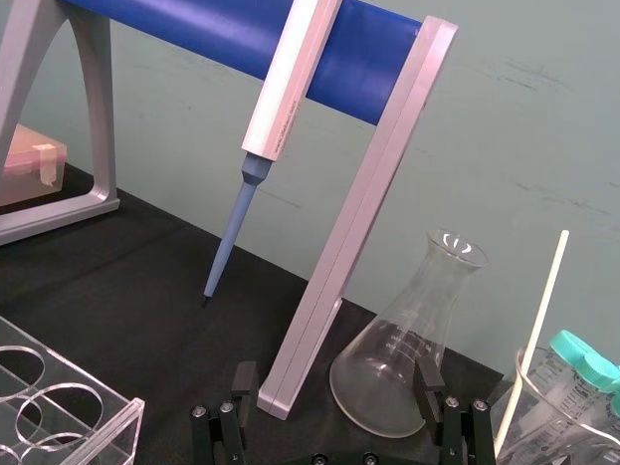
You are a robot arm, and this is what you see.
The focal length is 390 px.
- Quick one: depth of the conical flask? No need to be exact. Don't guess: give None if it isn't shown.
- Around 10 inches
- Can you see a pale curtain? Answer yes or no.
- No
